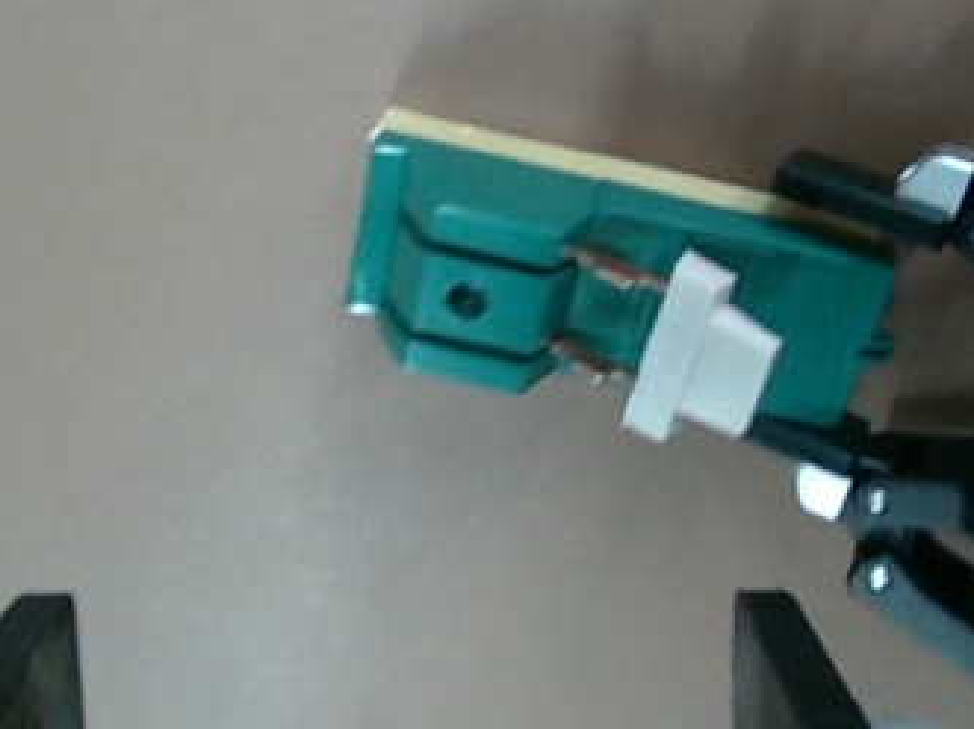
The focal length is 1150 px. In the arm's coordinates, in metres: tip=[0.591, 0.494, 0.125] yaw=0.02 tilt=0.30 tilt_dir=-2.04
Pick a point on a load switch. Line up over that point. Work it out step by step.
Load switch: pixel (606, 302)
Going straight down, the gripper lands at: (479, 348)
Gap right in the picture ≈ 0.026 m
Gap up in the picture ≈ 0.005 m
Picture right, in the arm's axes = (cos(yaw), sin(yaw)) = (cos(0.02), sin(0.02)) = (1.000, 0.020)
Picture up, in the arm's axes = (-sin(yaw), cos(yaw)) = (-0.020, 1.000)
Move = gap right · picture right + gap up · picture up = 0.026 · (1.000, 0.020) + 0.005 · (-0.020, 1.000) = (0.026, 0.006) m
Target = tip + move = (0.591, 0.494) + (0.026, 0.006) = (0.617, 0.500) m
Distance to move = √(0.026² + 0.006²) = 0.027 m
Already lined up (within 0.02 m)? 0.027 ≥ 0.02, so no
